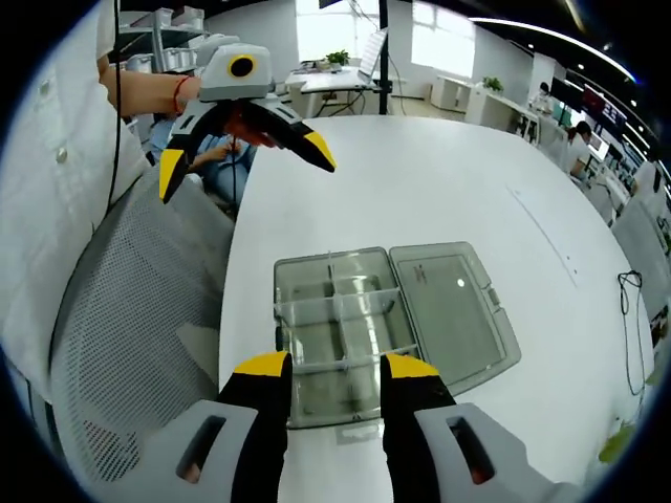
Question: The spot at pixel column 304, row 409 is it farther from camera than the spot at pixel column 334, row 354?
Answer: No

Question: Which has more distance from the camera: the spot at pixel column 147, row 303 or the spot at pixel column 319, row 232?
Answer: The spot at pixel column 319, row 232.

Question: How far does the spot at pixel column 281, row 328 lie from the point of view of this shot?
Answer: Close to 182 millimetres.

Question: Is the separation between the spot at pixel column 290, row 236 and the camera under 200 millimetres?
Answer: No

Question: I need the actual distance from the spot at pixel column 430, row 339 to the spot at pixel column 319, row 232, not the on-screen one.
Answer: My estimate is 201 millimetres.

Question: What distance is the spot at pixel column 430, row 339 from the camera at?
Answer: 182 millimetres from the camera.

